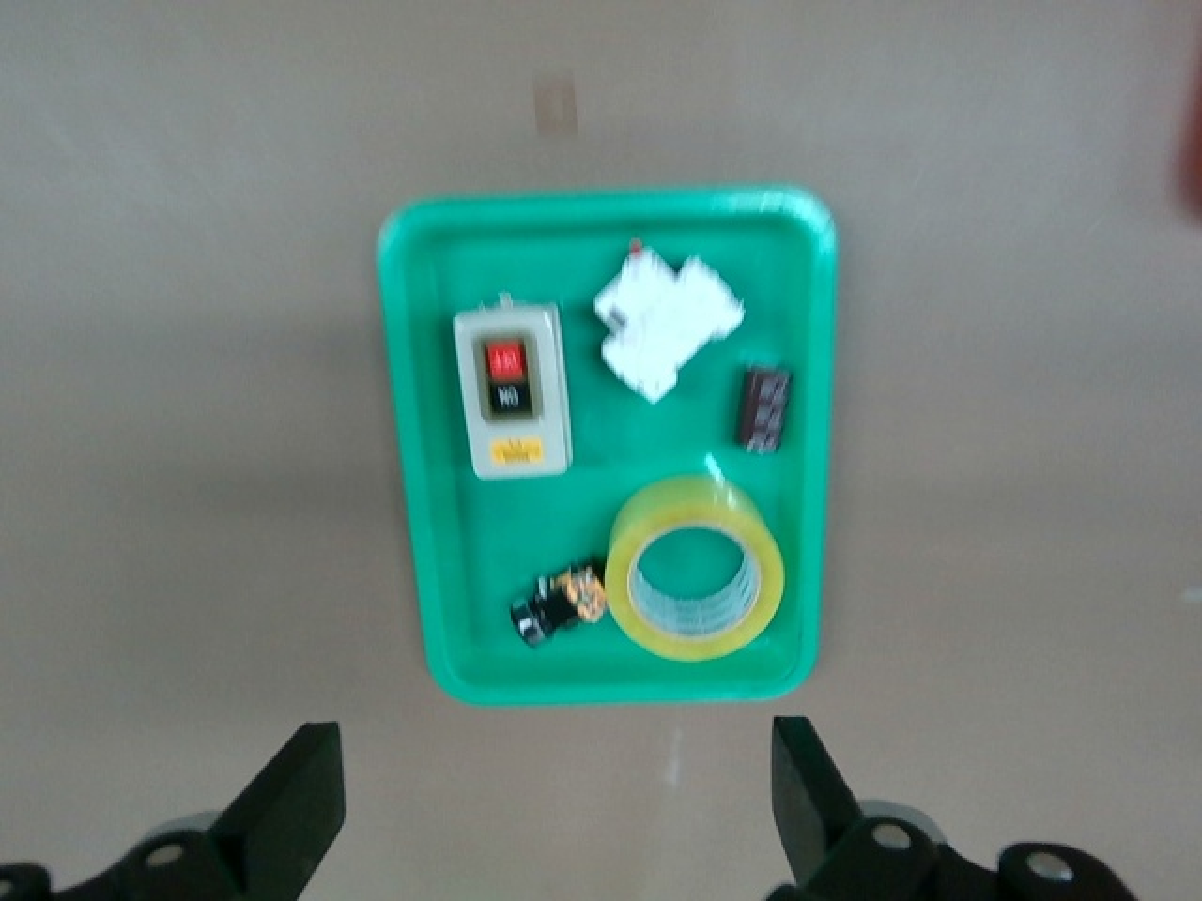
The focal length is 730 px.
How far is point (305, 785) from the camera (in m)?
0.13
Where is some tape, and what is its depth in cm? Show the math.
Position in the image: (699, 627)
Edge pixels: (694, 477), (694, 659)
Apparent size = 659 − 477 = 182 px
Actual size ≈ 11.7 cm
Distance from the camera = focal length × actual size ÷ apparent size = 730 × 11.7 ÷ 182 = 46.9 cm
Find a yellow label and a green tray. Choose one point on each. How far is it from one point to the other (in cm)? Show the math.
Yellow label: at (511, 451), depth ≈ 42.6 cm
Green tray: at (549, 248), depth ≈ 44.1 cm
Gap in the image plane ≈ 12.5 cm
Depth gap = 44.1 − 42.6 = 1.5 cm
Distance = √(gap in the image plane² + depth gap²) = √(12.5² + 1.5²) = 12.6 cm
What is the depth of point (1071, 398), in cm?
46.2
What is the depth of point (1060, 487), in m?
0.48
